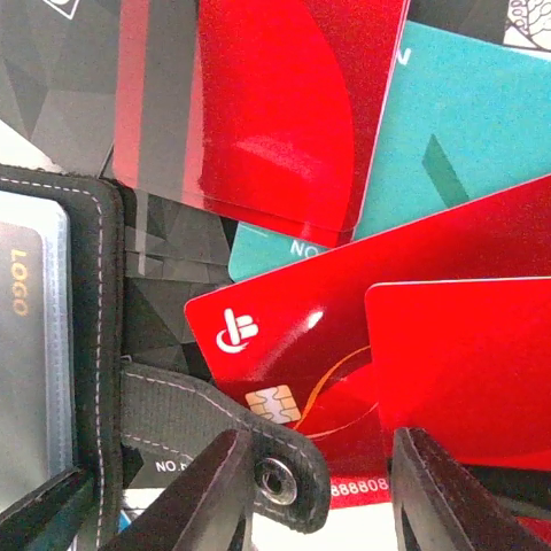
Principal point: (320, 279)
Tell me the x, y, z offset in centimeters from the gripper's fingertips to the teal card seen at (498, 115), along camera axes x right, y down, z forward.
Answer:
(2.6, -6.0, -1.8)
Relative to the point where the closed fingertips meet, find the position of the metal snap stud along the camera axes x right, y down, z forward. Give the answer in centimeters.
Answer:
(-1.1, 0.7, 0.7)
